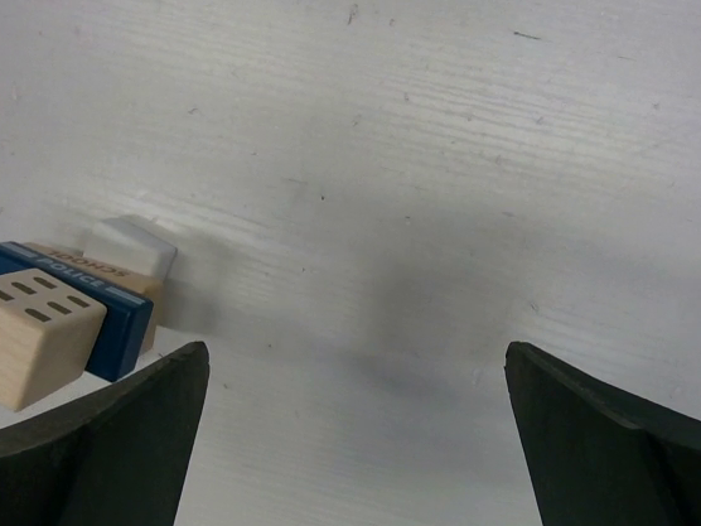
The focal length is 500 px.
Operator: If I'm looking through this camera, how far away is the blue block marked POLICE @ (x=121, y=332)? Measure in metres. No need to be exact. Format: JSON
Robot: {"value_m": 0.17}
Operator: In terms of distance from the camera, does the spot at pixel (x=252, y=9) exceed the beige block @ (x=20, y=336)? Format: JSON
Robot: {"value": true}
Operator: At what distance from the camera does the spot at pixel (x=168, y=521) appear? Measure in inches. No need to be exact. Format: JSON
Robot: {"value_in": 5}
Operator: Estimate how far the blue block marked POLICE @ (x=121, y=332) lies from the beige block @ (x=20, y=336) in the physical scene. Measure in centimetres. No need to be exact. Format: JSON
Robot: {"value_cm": 3}
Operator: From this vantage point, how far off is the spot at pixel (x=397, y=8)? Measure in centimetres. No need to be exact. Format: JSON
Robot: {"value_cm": 18}
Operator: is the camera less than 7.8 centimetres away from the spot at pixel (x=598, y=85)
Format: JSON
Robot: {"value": false}
